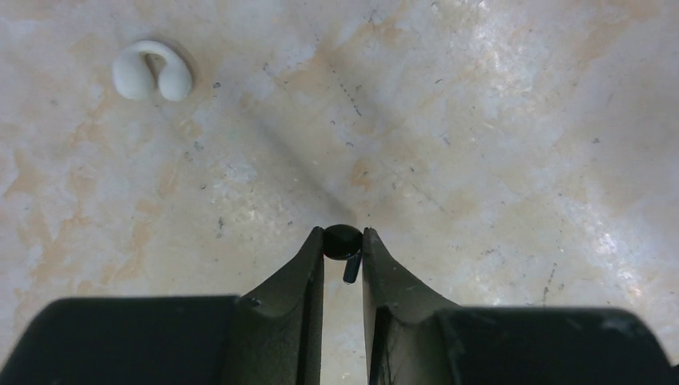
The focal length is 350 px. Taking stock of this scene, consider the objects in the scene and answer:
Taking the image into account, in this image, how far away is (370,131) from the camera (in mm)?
151

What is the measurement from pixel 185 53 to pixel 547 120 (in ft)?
0.51

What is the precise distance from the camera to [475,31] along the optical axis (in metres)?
0.14

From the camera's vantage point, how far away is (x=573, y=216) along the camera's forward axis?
16.6 centimetres

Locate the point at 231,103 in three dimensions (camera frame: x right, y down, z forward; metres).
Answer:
(-0.048, -0.038, 0.146)

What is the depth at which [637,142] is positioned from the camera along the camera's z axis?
152 mm

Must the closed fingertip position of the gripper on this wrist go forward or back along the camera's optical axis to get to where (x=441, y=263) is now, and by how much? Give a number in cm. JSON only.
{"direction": "forward", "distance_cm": 2.7}

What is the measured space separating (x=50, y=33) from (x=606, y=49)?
22.2 centimetres

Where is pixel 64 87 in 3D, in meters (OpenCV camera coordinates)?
(-0.118, -0.044, 0.144)

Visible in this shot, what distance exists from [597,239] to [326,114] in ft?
0.48

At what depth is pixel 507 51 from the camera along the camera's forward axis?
0.453 feet

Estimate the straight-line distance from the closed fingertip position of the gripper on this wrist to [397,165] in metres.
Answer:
0.04

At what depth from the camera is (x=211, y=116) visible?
0.486ft

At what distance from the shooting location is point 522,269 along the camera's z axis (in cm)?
17.7

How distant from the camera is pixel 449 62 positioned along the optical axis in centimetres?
14.0

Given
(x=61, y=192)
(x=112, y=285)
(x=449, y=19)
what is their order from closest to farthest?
1. (x=449, y=19)
2. (x=61, y=192)
3. (x=112, y=285)

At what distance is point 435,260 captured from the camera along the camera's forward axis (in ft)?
0.57

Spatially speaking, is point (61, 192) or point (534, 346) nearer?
point (534, 346)

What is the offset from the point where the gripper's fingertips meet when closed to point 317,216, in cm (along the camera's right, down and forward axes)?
(-1.3, -0.8, 1.7)

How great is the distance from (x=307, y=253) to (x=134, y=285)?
123 mm

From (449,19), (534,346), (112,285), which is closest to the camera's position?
(534,346)

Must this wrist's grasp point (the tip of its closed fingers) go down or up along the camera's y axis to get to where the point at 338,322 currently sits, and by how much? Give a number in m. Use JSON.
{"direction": "down", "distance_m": 0.052}

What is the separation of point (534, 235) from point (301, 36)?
5.60 inches

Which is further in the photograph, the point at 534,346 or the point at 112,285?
the point at 112,285

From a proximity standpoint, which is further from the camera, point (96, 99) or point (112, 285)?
point (112, 285)

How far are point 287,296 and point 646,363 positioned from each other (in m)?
0.06

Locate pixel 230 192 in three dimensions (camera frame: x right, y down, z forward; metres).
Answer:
(-0.054, 0.000, 0.162)
